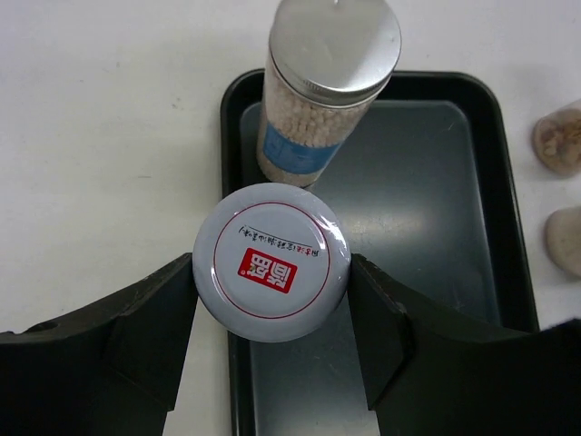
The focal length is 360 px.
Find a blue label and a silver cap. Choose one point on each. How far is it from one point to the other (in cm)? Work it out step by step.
Blue label: at (295, 158), depth ≈ 22.3 cm
Silver cap: at (336, 49), depth ≈ 15.0 cm
Gap in the image plane ≈ 3.7 cm
Depth gap = 22.3 - 15.0 = 7.3 cm
Straight-line distance = √(gap in the image plane² + depth gap²) = √(3.7² + 7.3²) = 8.2 cm
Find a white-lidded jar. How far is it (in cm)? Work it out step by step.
Position in the image: (273, 254)
Edge pixels: (222, 323), (320, 200)
Size in pixels = √((320 - 222)² + (323 - 200)²) = 157 px
Actual size ≈ 6.0 cm
Distance from the camera = focal length × actual size / size in pixels = 360 × 6.0 / 157 = 13.8 cm
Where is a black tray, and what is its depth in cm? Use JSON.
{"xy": [424, 203], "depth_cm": 30.6}
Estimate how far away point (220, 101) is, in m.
0.299
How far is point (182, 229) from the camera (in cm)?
27.8
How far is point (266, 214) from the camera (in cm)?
13.7
